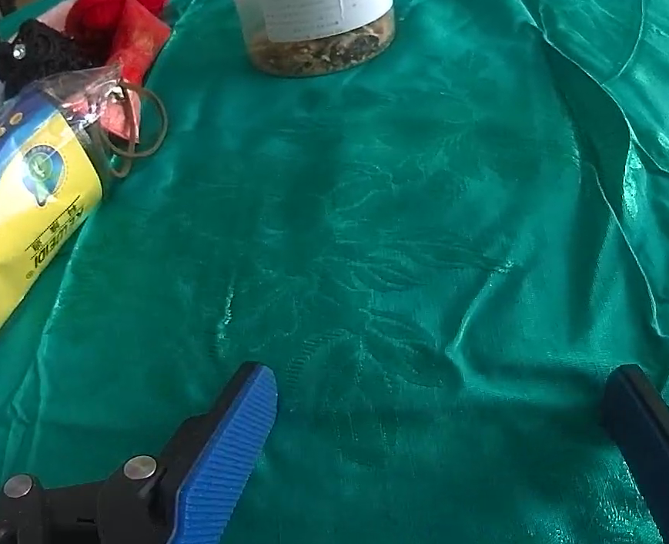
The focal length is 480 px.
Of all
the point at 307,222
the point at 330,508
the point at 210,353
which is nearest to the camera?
the point at 330,508

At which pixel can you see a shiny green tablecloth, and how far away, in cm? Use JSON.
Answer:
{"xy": [519, 196], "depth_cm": 14.7}

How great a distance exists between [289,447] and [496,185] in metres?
0.106

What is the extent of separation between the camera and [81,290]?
0.518 ft

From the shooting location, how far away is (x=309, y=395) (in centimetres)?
12.1

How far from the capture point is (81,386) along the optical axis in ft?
0.440

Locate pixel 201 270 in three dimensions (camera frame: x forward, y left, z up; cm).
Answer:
(15.3, 4.4, 0.0)

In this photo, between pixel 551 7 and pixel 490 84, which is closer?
pixel 490 84

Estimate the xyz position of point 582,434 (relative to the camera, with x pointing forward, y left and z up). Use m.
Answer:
(0.099, -0.058, -0.041)

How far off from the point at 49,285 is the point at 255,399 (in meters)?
0.112

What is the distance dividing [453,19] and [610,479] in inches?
9.32

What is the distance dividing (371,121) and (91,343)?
13.4cm

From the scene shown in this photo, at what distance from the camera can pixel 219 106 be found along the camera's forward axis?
211 millimetres

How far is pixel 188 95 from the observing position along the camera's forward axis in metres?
0.224

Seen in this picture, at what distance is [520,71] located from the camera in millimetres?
192

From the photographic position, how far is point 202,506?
0.076 metres

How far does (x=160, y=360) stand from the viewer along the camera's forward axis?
136 millimetres

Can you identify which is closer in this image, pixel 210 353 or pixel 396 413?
pixel 396 413
